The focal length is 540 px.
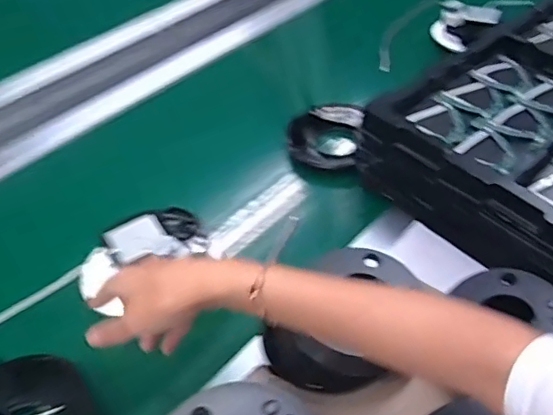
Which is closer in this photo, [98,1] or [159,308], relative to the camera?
[159,308]

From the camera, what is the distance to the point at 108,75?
0.996 m

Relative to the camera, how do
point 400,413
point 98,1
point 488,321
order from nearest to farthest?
point 488,321 → point 400,413 → point 98,1

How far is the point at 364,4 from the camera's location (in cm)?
116.5

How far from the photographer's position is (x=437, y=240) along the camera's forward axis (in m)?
0.586

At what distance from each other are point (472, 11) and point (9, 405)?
75.9 cm

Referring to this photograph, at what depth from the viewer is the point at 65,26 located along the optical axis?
66.54 inches

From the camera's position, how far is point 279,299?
35.3cm

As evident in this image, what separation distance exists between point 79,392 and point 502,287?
0.391m

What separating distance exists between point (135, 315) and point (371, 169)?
1.120 ft

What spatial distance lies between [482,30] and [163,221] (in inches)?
21.61

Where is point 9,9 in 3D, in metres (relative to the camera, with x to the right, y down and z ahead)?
(-0.625, -0.477, 1.594)

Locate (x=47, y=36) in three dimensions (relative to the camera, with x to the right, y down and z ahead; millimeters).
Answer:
(-573, -440, 1673)

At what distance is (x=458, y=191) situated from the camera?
52.4 cm

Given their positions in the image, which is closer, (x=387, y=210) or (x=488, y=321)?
(x=488, y=321)

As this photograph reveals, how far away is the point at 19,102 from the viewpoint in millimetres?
979

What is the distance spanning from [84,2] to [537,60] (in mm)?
1386

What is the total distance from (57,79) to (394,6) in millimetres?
640

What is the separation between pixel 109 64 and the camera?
100.1 cm

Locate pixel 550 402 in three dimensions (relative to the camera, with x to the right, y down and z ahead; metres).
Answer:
(0.146, 0.105, 0.261)

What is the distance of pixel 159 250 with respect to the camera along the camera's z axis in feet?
1.760

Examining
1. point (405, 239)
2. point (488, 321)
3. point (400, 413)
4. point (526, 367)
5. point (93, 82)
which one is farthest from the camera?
point (93, 82)

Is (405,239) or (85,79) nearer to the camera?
(405,239)
